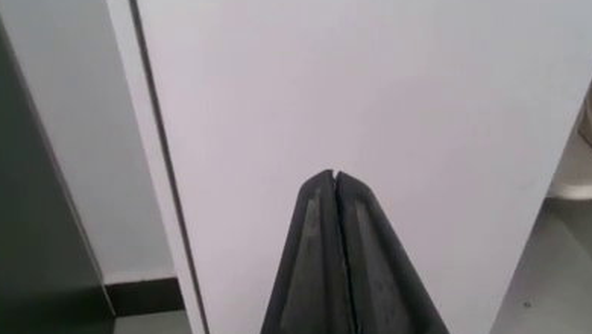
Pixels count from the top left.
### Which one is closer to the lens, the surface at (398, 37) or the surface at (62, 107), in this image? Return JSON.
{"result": "surface at (398, 37)"}

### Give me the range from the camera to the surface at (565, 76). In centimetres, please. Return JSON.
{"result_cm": 26.2}

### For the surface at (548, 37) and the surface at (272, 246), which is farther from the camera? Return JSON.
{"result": "surface at (272, 246)"}

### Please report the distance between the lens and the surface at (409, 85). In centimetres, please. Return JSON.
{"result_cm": 25.3}

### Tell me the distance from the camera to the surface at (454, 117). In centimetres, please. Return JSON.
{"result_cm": 26.8}

